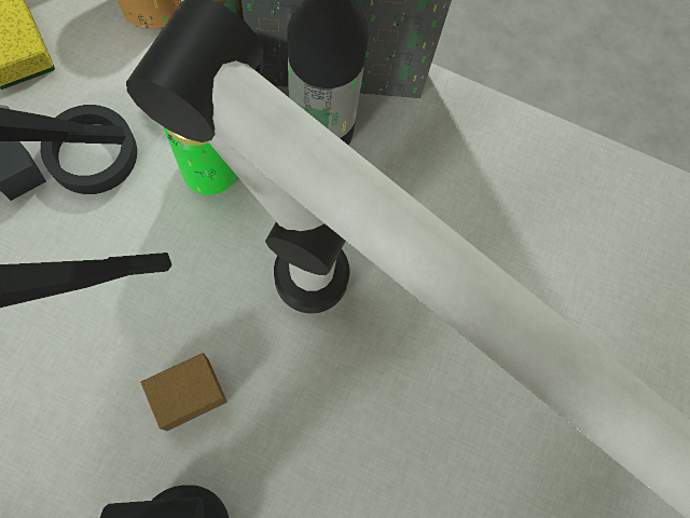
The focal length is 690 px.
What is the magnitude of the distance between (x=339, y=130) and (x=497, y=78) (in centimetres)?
114.2

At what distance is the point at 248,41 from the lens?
17.02 inches

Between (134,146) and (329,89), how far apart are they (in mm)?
254

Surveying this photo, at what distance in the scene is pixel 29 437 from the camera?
0.691 m

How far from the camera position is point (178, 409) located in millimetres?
667

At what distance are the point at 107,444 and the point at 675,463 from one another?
0.528 m

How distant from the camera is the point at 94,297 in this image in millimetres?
739

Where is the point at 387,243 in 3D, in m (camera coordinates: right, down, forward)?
(0.025, -0.009, 0.410)

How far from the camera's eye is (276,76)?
80.9 cm

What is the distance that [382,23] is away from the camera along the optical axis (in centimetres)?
70.4

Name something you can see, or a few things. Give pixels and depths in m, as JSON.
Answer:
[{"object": "box", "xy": [183, 392], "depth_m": 0.672}]

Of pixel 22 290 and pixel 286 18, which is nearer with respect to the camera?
pixel 22 290

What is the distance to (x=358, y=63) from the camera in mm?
647

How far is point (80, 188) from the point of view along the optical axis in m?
0.758

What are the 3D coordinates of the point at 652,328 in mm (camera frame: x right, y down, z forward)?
(344, 78, 768)

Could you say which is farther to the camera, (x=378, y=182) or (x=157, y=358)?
(x=157, y=358)

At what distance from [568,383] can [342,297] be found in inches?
15.03

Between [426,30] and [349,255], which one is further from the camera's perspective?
[349,255]
